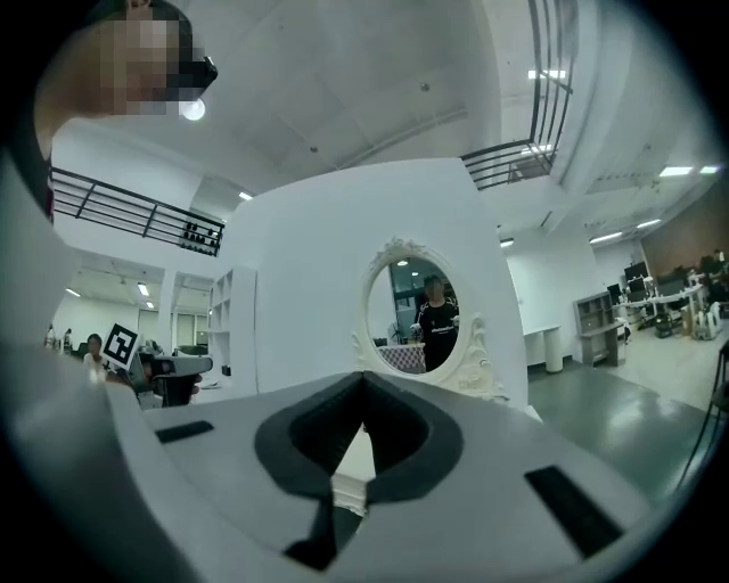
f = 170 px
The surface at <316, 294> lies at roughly 112 centimetres from the camera.
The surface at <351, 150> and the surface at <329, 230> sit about 436 centimetres from each other.
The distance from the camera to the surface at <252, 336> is 151 centimetres.
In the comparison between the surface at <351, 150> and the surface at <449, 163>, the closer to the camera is the surface at <449, 163>.
